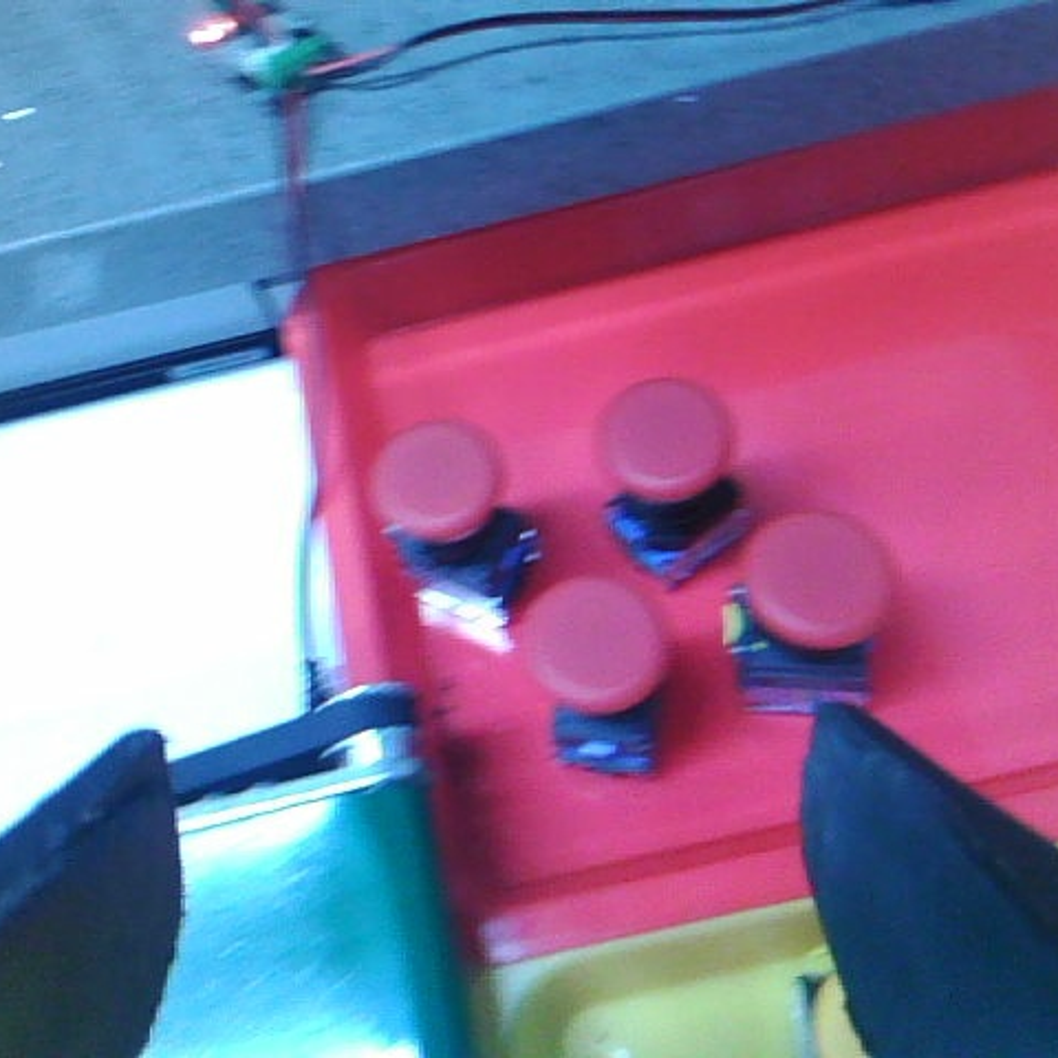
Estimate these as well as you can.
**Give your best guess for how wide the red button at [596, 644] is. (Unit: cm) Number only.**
3.7

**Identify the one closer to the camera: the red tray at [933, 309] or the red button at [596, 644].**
red button

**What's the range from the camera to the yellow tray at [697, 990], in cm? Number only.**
30.7

